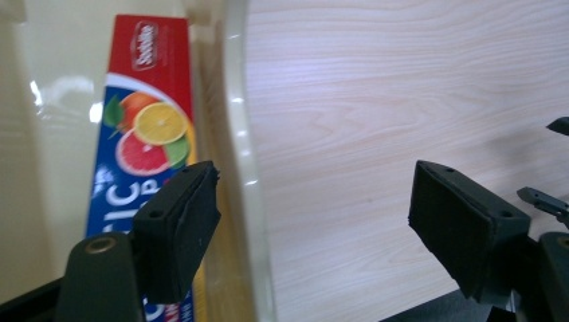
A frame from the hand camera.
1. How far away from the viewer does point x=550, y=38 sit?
~0.418 meters
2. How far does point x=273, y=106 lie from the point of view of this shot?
~0.297 meters
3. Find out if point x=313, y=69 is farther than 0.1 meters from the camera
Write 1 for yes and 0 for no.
1
